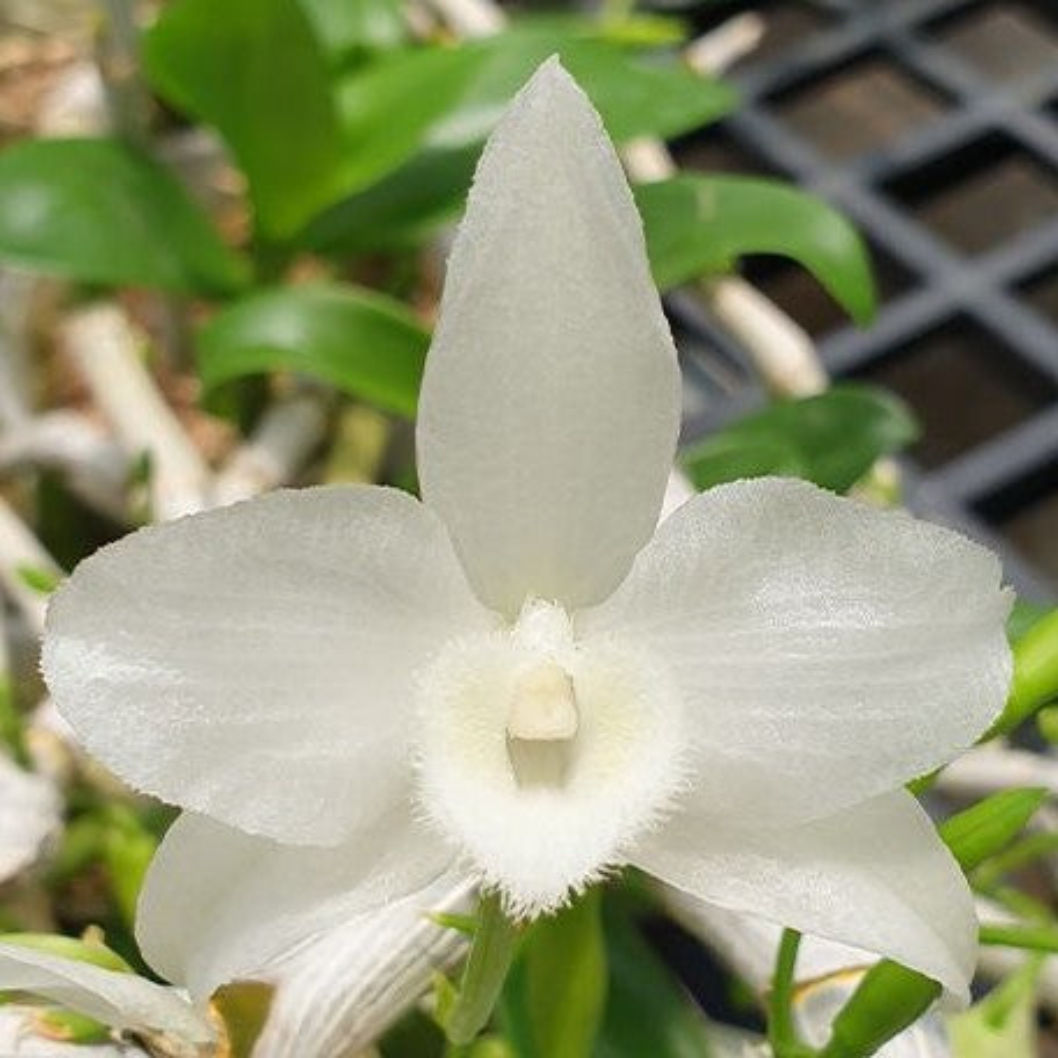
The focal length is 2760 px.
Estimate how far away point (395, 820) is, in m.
0.164
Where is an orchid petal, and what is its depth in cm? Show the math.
Position in the image: (548, 363)
Edge pixels: (548, 599), (553, 61)
Span in the image = sqrt((553 - 548)^2 + (599 - 61)^2) = 538 px
Actual span ≈ 3.1 cm
Distance from the camera = focal length * actual span / span in the image = 2760 * 3.1 / 538 = 15.9 cm
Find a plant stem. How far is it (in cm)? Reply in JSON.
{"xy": [483, 973], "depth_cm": 16.8}
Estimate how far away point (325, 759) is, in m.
0.160
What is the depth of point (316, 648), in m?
0.159
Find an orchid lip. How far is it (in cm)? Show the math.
Position in the image: (546, 752)
Edge pixels: (537, 912), (553, 604)
Span in the image = sqrt((553 - 537)^2 + (912 - 604)^2) = 308 px
Actual span ≈ 1.8 cm
Distance from the camera = focal length * actual span / span in the image = 2760 * 1.8 / 308 = 16.1 cm
